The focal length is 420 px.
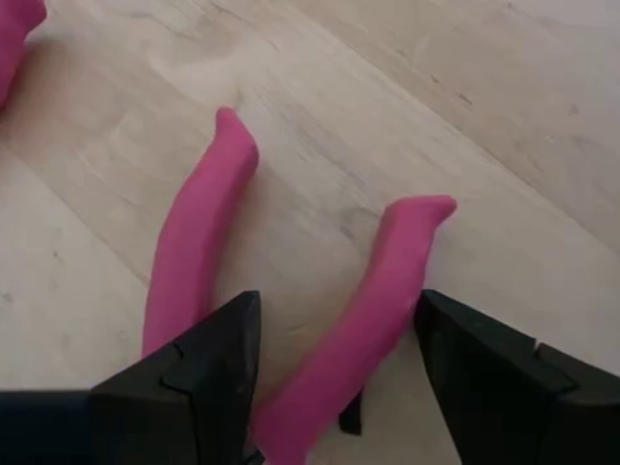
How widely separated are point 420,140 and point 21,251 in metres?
0.120

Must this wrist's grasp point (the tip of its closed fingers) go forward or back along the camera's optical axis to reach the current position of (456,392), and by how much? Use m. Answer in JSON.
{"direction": "back", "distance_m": 0.024}

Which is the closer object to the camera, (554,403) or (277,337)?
(554,403)

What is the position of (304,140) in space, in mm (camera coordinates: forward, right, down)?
(124, -2, -27)

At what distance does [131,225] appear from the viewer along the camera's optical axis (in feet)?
0.386

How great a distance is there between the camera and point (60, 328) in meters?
0.110

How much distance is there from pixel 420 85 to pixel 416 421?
96mm

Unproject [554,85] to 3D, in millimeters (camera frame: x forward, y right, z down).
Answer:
(129, 75, -45)

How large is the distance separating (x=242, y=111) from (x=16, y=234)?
7.5 centimetres

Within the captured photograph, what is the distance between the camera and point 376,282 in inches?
3.95

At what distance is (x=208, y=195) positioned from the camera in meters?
0.104

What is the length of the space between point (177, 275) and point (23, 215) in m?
0.058

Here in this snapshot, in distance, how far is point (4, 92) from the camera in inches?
4.67

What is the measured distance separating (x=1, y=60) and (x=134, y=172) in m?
0.048

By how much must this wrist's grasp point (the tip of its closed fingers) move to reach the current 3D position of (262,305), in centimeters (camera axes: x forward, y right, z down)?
(0.3, -2.0, 0.1)

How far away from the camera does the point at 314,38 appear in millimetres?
133

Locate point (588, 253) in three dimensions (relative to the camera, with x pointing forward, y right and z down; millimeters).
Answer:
(117, 77, 6)

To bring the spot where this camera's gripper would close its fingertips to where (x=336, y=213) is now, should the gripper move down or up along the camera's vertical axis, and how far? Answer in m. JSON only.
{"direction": "up", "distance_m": 0.024}

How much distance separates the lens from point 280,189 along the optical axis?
0.120m

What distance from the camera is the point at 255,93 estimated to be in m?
0.128

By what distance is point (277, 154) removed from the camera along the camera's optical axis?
12.3 cm

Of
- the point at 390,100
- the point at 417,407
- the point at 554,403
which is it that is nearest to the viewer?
the point at 554,403

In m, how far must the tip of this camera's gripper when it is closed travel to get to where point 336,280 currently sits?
0.007

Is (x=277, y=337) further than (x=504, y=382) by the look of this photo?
Yes

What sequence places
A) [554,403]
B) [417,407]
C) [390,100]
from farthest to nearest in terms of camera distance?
[390,100]
[417,407]
[554,403]

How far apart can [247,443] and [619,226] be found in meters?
0.116

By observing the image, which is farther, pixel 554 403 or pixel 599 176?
pixel 599 176
